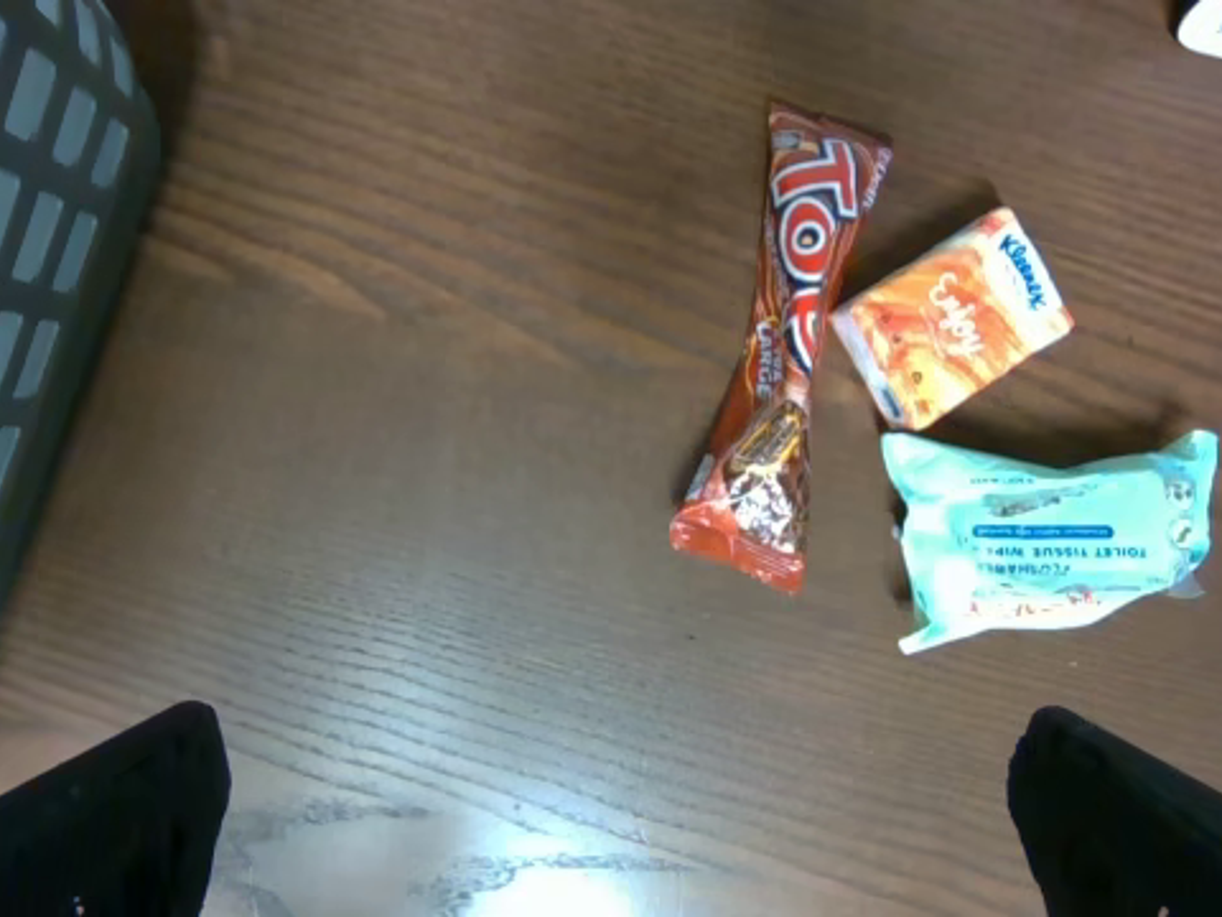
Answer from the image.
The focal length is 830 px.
When the red snack bar is moved to the orange packet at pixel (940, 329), does it go right or left in the photo?
right
Is the orange packet thinner than 3 cm in width? Return a boolean.
false
Which way in the image, up or down, should the robot move the red snack bar to put it at the orange packet?
up
